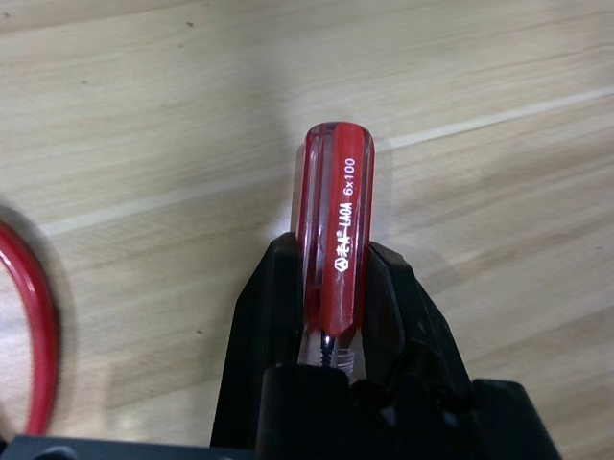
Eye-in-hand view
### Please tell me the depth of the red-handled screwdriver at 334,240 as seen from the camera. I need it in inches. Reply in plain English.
The red-handled screwdriver at 334,240 lies at roughly 4.2 in from the camera.

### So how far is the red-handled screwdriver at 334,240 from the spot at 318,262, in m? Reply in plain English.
Measured in 3D, the distance from the red-handled screwdriver at 334,240 to the spot at 318,262 is 0.008 m.

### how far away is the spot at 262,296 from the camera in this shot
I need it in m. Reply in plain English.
The estimated depth of the spot at 262,296 from the camera is 0.090 m.

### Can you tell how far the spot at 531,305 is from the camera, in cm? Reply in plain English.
Seen from the camera, the spot at 531,305 lies at a depth of 12.9 cm.

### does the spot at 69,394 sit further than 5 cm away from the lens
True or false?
true

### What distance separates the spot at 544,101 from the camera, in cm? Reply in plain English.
Relative to the camera, the spot at 544,101 sits at a depth of 14.0 cm.

